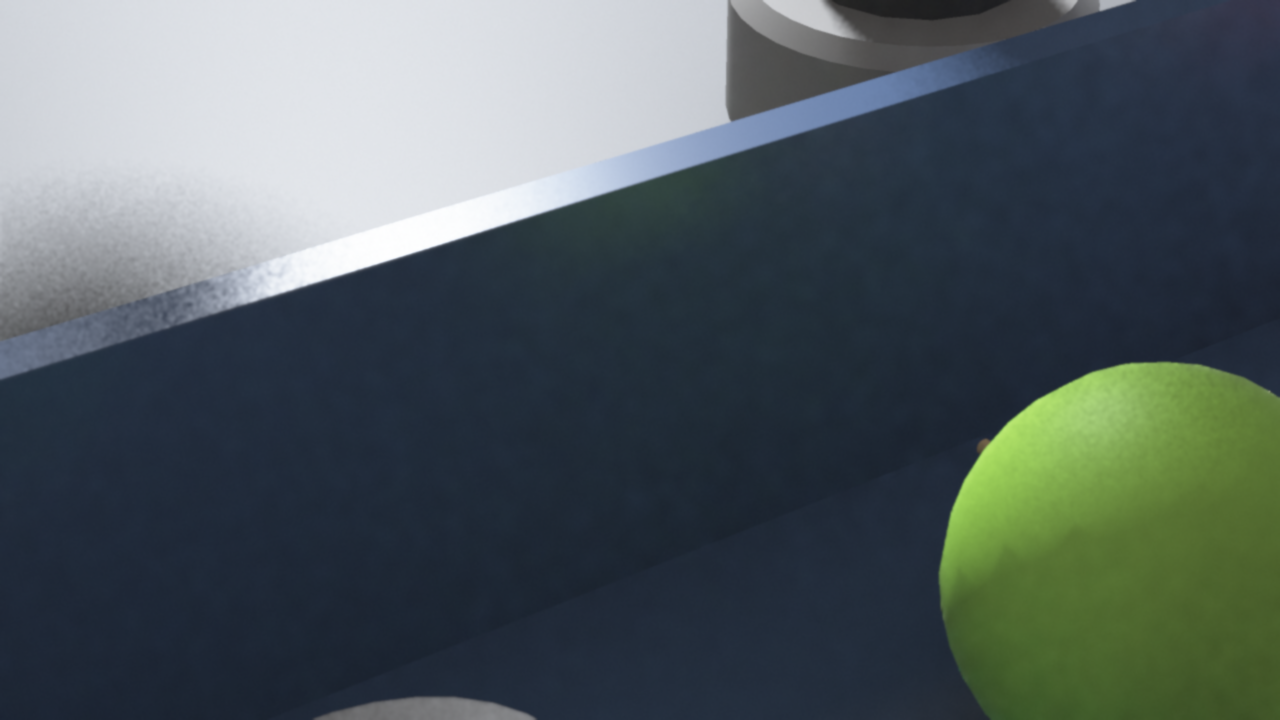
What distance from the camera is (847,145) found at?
1.183ft

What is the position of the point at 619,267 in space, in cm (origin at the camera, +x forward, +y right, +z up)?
(34.7, -0.3, 1.4)

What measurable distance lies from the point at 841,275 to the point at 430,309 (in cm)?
7.5

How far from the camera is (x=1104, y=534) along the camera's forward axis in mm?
304

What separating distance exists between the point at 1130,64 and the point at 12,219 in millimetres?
232

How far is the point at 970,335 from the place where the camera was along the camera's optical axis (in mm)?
398

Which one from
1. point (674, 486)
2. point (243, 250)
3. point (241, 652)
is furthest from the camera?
point (243, 250)

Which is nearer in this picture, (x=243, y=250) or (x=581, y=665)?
(x=581, y=665)

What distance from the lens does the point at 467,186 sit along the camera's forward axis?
0.495 metres

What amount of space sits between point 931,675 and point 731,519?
0.046 m

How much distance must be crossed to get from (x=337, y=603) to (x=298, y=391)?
3.9 cm

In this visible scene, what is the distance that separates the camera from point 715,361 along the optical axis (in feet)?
1.205

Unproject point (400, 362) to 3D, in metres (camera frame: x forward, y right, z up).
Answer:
(0.332, -0.034, 0.000)

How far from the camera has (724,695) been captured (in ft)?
1.166

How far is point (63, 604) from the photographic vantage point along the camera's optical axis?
0.320m

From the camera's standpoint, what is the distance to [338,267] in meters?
0.321

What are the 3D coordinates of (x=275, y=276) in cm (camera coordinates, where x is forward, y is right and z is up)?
(31.9, -5.0, 1.1)

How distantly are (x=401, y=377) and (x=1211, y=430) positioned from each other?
0.112m

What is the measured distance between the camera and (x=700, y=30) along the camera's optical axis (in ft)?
1.833

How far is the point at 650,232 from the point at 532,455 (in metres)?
0.039

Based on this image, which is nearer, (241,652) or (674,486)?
(241,652)

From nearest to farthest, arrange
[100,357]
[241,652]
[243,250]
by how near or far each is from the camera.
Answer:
[100,357] < [241,652] < [243,250]

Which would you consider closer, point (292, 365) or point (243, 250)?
point (292, 365)
